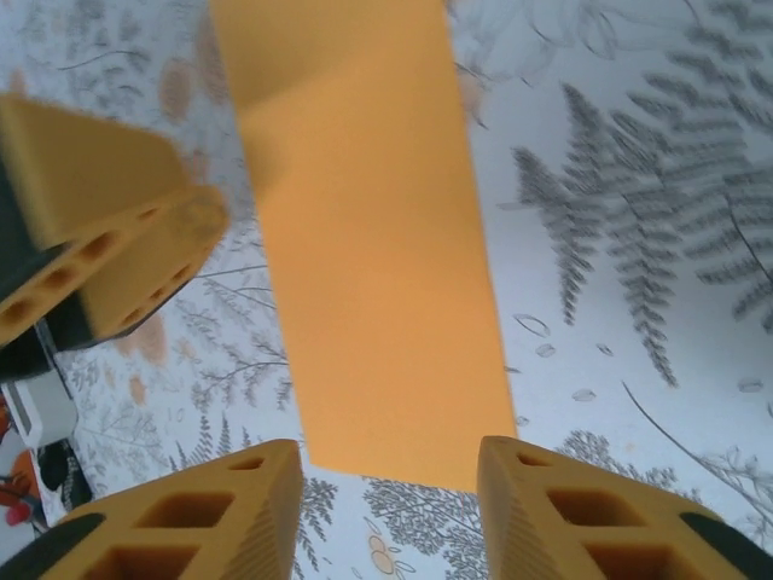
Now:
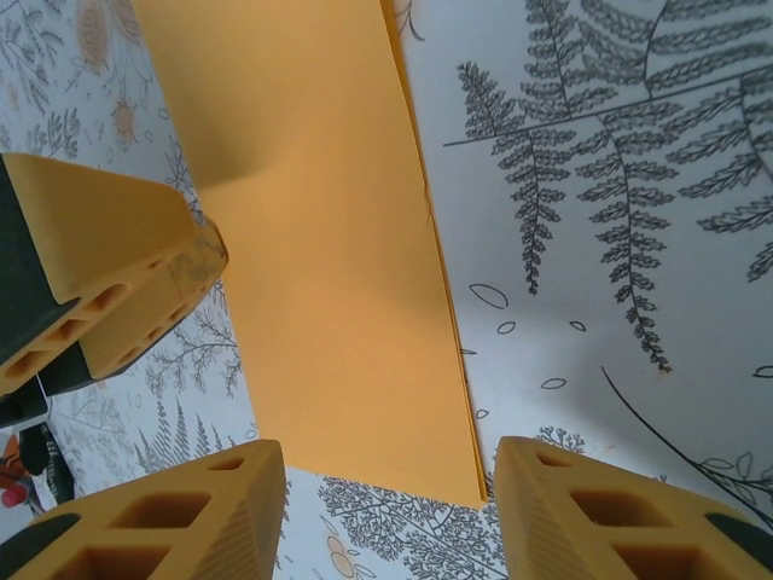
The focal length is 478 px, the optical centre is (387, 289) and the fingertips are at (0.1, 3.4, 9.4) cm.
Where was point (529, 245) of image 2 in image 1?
[566, 287]
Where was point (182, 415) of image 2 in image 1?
[228, 428]
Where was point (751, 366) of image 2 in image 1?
[739, 383]
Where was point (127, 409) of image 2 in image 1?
[166, 423]
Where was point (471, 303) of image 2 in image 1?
[516, 330]
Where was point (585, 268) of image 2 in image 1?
[610, 306]
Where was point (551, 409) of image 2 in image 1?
[581, 416]
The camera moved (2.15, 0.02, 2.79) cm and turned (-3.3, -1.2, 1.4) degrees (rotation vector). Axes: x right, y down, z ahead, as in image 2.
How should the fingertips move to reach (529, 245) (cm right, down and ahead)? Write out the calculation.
In image 1: (566, 287)
Lens distortion: small
Corrected for the turn = (566, 287) rotated by (3.3, 1.2, -1.4) degrees = (577, 255)
Parallax in x = 577 - 529 = 48 px
Pixels from centre = 577 - 387 = 190 px
Depth = (focal length * move right - pixels from centre * move ahead) / parallax = (478 * 2.15 - 190 * 2.79) / 48 = (1027.7 - 530.1) / 48 = 497.6 / 48 = 10.4 cm
Right of the camera = (x - centre x) * depth / focal length = (529 - 387) * 10.4 / 478 = 3.1 cm
Down from the camera = (y - centre y) * depth / focal length = (245 - 289) * 10.4 / 478 = -1.0 cm
From the fingertips = (right, down, depth) - fingertips = (3.1, -1.0, 10.4) - (0.1, 3.4, 9.4) = (3.0, -4.4, 1.0) cm
If I closed now, would that point be between the fingertips? no
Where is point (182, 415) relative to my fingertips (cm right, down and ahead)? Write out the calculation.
In image 1: (228, 428)
Lens distortion: small
Corrected for the turn = (228, 428) rotated by (3.3, 1.2, -1.4) degrees = (244, 401)
Parallax in x = 244 - 182 = 62 px
Pixels from centre = 244 - 387 = -143 px
Depth = (focal length * move right - pixels from centre * move ahead) / parallax = (478 * 2.15 - (-143) * 2.79) / 62 = (1027.7 - (-398.97)) / 62 = 1426.67 / 62 = 23.0 cm
Right of the camera = (x - centre x) * depth / focal length = (182 - 387) * 23.0 / 478 = -9.9 cm
Down from the camera = (y - centre y) * depth / focal length = (415 - 289) * 23.0 / 478 = 6.1 cm
From the fingertips = (right, down, depth) - fingertips = (-9.9, 6.1, 23.0) - (0.1, 3.4, 9.4) = (-10.0, 2.7, 13.6) cm
If I closed now, would that point be between the fingertips? no
